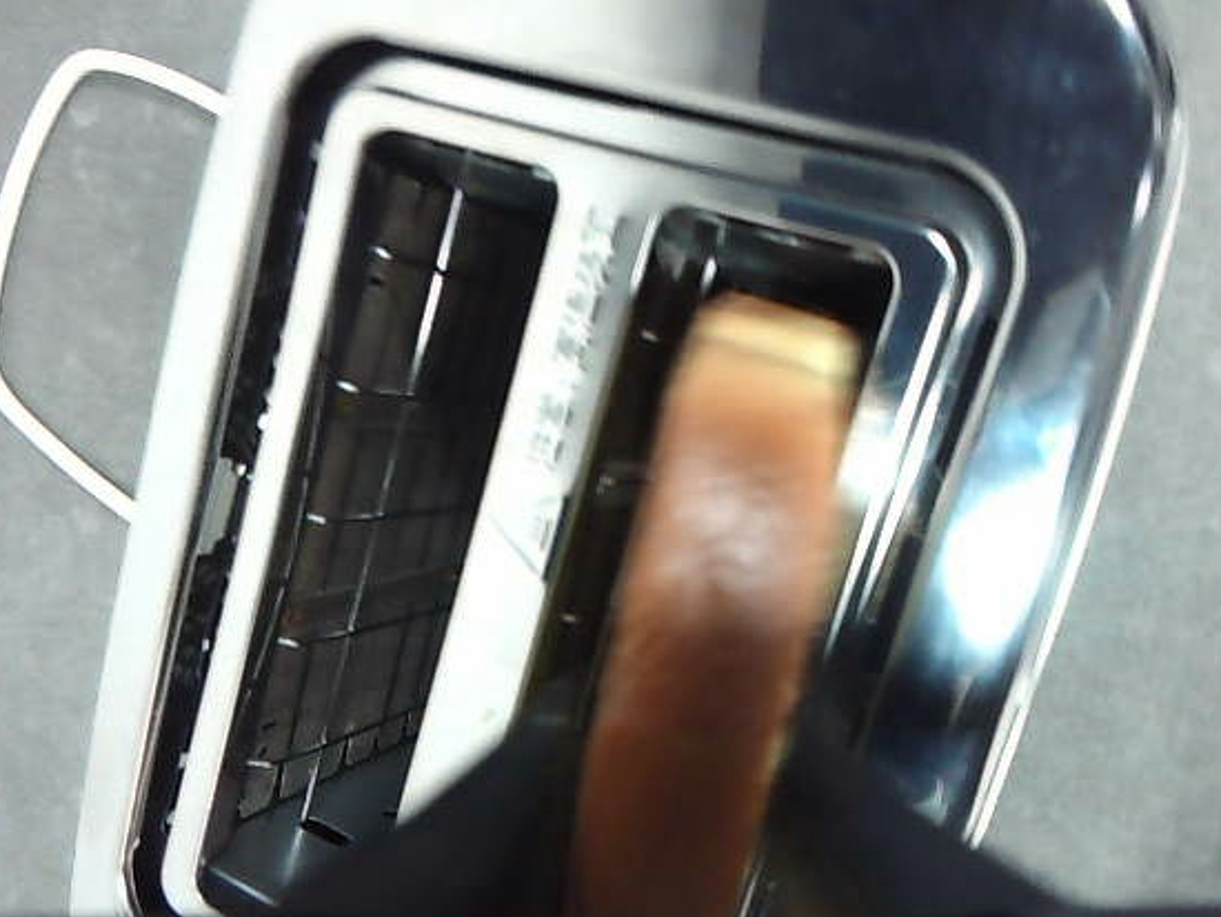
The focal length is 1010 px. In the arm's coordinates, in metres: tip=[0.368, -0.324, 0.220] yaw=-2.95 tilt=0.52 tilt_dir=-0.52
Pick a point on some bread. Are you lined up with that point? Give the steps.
Bread: pixel (702, 649)
Going straight down, the gripper lands at: (718, 688)
Gap right in the image ~ 0.018 m
Gap up in the image ~ 0.015 m
Image right, in the arm's axes = (cos(yaw), sin(yaw)) = (cos(-2.95), sin(-2.95)) = (-0.982, -0.190)
Image up, in the arm's axes = (-sin(yaw), cos(yaw)) = (0.190, -0.982)
Move = gap right * image right + gap up * image up = 0.018 * (-0.982, -0.190) + 0.015 * (0.190, -0.982) = (-0.015, -0.018) m
Target = tip + move = (0.368, -0.324) + (-0.015, -0.018) = (0.353, -0.342) m
Distance to move = sqrt((-0.015)**2 + (-0.018)**2) = 0.023 m
Lined up (within 0.02 m)? 0.023 >= 0.02, so no
